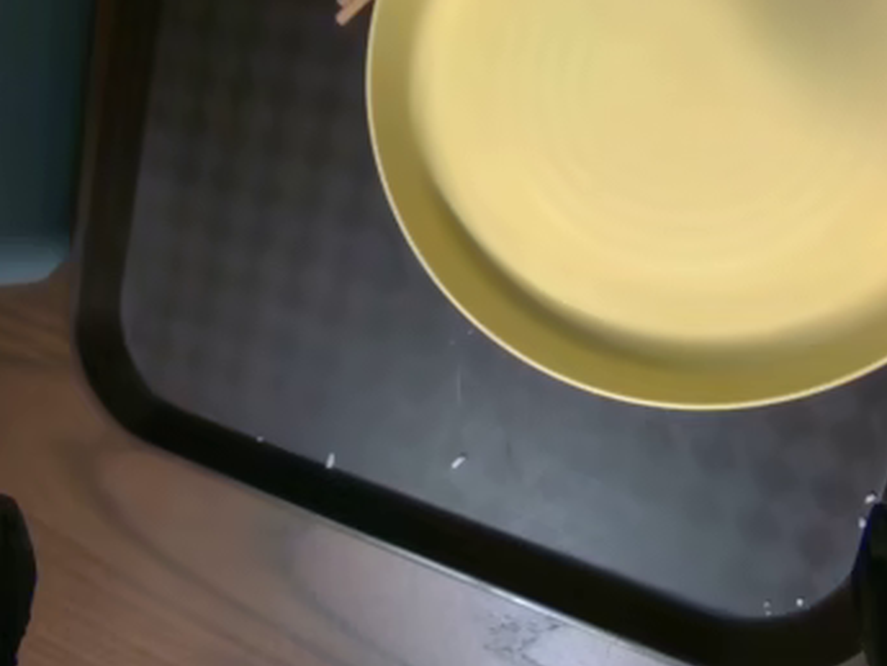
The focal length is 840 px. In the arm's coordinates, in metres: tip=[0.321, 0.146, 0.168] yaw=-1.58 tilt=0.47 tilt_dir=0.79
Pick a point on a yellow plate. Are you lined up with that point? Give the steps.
Yellow plate: pixel (723, 96)
Spot straight below the gripper: (627, 328)
Error right in the picture ≈ 0.024 m
Error up in the picture ≈ 0.069 m
Picture right, in the arm's axes = (cos(yaw), sin(yaw)) = (cos(-1.58), sin(-1.58)) = (-0.009, -1.000)
Picture up, in the arm's axes = (-sin(yaw), cos(yaw)) = (1.000, -0.009)
Move = error right · picture right + error up · picture up = 0.024 · (-0.009, -1.000) + 0.069 · (1.000, -0.009) = (0.069, -0.025) m
Goal = tip + move = (0.321, 0.146) + (0.069, -0.025) = (0.390, 0.121) m
Length of the move = √(0.069² + (-0.025)²) = 0.073 m
Lined up (within 0.02 m)? 0.073 ≥ 0.02, so no
